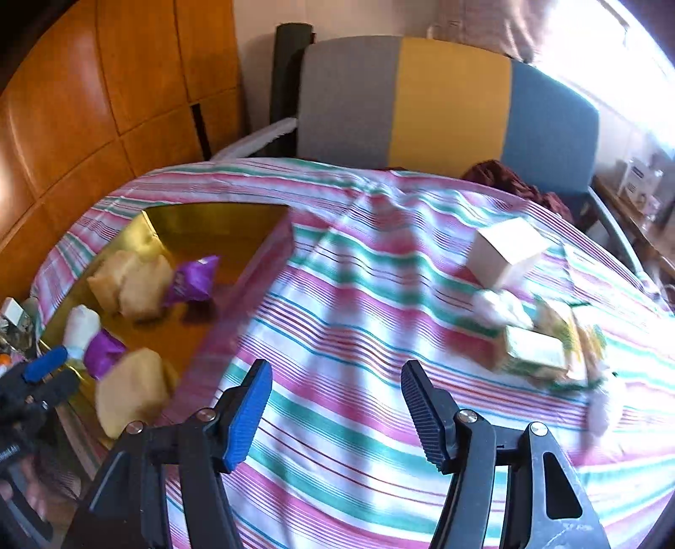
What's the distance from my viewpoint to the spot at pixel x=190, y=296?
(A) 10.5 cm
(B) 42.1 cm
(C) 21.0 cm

C

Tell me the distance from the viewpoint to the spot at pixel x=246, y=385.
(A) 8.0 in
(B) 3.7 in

B

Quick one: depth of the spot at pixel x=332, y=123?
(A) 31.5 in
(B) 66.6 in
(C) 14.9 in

A

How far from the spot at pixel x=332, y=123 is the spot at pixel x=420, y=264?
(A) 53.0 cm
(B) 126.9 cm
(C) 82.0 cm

C

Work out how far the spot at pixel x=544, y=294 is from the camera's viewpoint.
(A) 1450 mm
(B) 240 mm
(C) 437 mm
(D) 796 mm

B

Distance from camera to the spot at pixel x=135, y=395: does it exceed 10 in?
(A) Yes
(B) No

B

